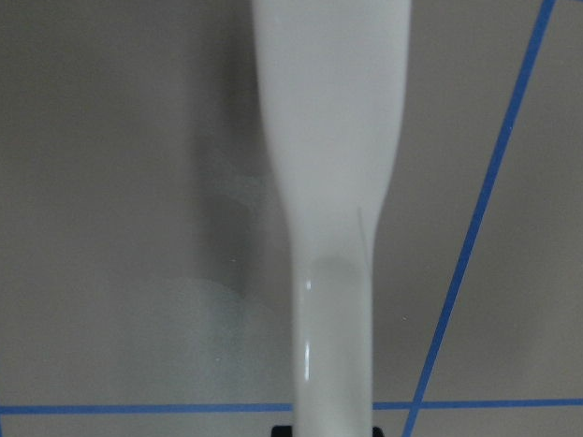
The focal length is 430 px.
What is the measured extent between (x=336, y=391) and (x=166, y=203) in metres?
0.228

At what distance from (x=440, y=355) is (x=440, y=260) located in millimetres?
109

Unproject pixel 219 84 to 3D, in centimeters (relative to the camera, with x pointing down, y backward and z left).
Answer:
(-9.3, -30.0, 5.0)

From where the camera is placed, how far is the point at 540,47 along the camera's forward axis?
0.321m

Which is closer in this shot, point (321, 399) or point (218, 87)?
point (321, 399)

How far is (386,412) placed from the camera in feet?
1.475

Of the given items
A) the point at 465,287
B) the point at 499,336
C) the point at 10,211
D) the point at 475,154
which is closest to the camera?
the point at 10,211

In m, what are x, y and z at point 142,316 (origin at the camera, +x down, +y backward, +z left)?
(0.083, -0.365, 0.125)

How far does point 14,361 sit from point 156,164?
0.711ft

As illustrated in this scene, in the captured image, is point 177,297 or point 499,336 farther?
point 499,336

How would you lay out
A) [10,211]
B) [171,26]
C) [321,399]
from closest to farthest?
[321,399] → [171,26] → [10,211]

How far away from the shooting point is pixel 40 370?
0.372 m

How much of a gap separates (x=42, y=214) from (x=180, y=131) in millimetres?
121

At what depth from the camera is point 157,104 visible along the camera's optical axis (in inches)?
11.78

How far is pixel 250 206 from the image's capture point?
0.339m

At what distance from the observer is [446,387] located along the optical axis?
44.9 cm

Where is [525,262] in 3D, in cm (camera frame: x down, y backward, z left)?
(4.0, -39.9, -21.5)

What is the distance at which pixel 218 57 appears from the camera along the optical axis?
11.52 inches

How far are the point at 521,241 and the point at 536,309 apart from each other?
8.3cm

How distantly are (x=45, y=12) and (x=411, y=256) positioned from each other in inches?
12.79

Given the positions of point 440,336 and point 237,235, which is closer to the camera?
point 237,235

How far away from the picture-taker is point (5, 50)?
27.3 centimetres

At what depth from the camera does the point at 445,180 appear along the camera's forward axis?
0.354 m
